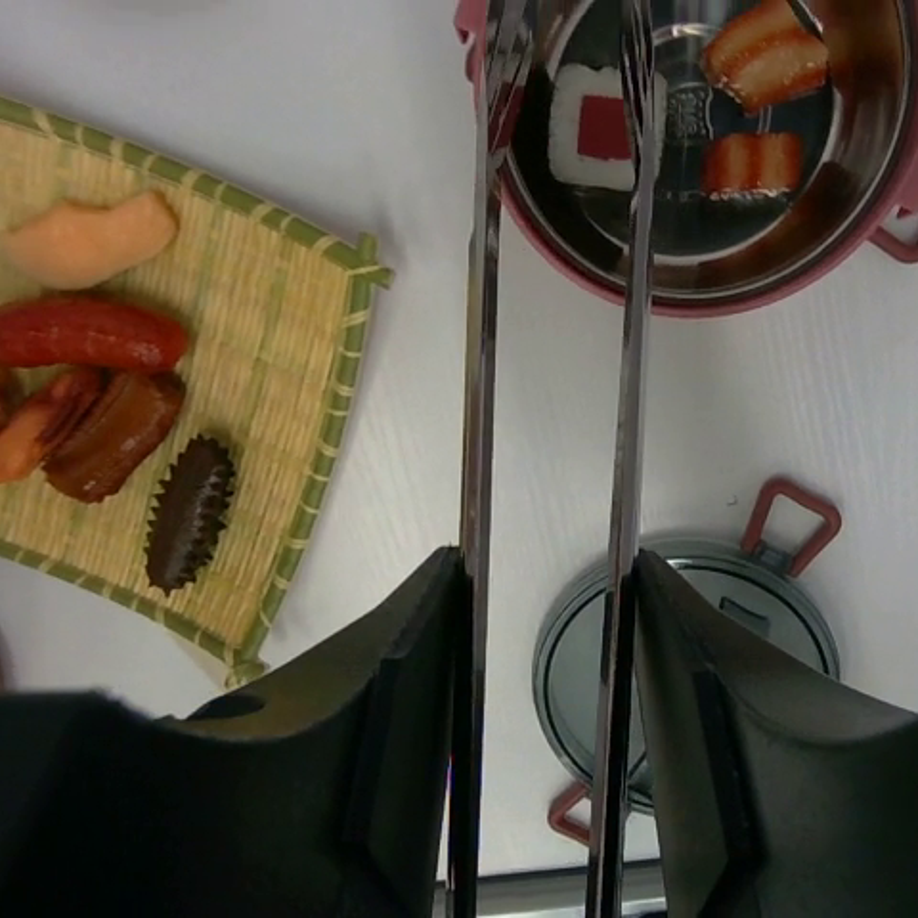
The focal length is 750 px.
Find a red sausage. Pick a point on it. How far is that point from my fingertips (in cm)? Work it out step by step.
Where the fingertips would meet: at (545, 565), depth ≈ 14.9 cm
Red sausage: at (52, 329), depth ≈ 30.7 cm
Forward = object depth - fingertip depth = 30.7 - 14.9 = 15.8 cm
Right of the fingertips ≈ -20.6 cm
Down from the fingertips ≈ -7.6 cm
Straight-line distance = √(forward² + right² + down²) = √(15.8² + (-20.6)² + (-7.6)²) = 27.1 cm
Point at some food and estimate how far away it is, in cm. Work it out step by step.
Position in the image: (73, 247)
Opposite edges: (74, 204), (110, 275)
Size in the image = √((110 - 74)² + (275 - 204)²) = 80 px
True size ≈ 3.2 cm
Depth = focal length × true size / size in the image = 750 × 3.2 / 80 = 30.0 cm
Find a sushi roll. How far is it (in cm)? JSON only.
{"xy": [588, 148], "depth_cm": 27.1}
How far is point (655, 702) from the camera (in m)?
0.115
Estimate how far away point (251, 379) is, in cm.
33.3
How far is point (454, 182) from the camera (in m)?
0.307
